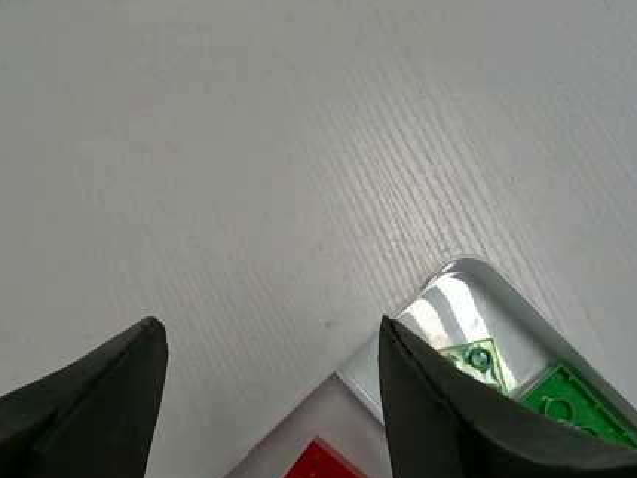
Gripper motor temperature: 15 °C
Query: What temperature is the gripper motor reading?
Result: The gripper motor is reading 15 °C.
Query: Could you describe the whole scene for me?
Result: Two dark gripper fingers reach in from the bottom of the view over a pale, finely grained surface. At the lower right are light-coloured trays or compartments, with green plastic pieces in one and a red piece nearby. Most of the surface is empty.
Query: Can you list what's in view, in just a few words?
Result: Black gripper fingers, pale trays, green pieces, a red piece, a light surface
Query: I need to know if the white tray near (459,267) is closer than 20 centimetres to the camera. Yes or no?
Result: no
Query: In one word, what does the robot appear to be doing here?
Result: Sorting
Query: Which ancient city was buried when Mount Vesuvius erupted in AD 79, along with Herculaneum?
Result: Pompeii
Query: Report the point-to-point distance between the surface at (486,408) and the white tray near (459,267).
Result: Approximately 20.2 centimetres.
